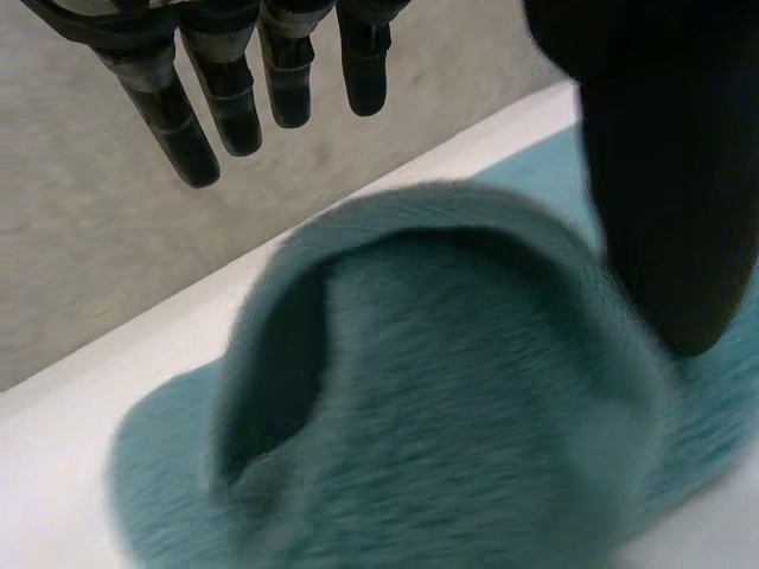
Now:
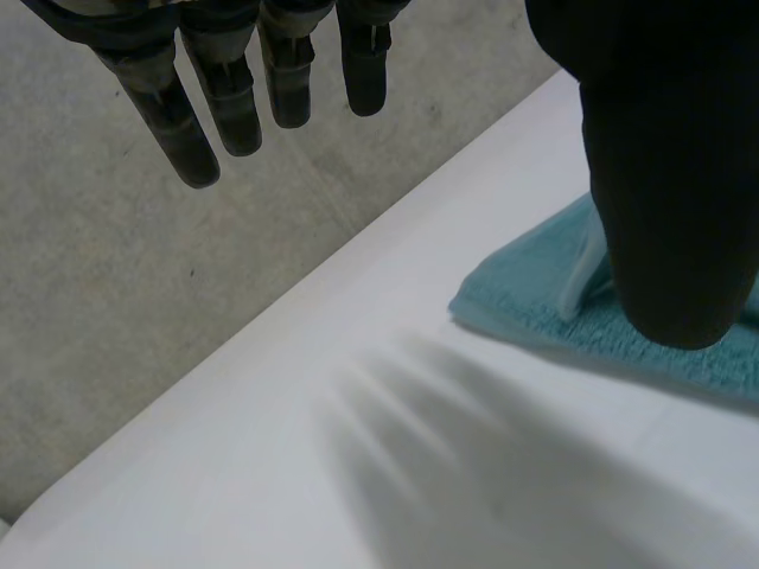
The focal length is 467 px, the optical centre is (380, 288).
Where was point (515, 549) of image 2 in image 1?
out of view
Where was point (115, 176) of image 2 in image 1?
out of view
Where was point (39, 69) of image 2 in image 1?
out of view
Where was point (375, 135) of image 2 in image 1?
[252, 165]
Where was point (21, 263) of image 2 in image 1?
out of view
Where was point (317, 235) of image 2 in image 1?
[167, 265]
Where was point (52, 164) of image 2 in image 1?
out of view
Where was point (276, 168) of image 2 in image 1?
[126, 183]
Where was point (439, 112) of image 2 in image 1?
[328, 153]
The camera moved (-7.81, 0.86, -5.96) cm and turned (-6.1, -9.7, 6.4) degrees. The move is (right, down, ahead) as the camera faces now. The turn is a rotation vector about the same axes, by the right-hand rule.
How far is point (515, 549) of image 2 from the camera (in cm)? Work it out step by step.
Match in image 1: out of view, so can't triangulate
Estimated depth ≈ 17.5 cm
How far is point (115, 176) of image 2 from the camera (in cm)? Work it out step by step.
Match in image 1: out of view, so can't triangulate
Estimated depth ≈ 55.9 cm
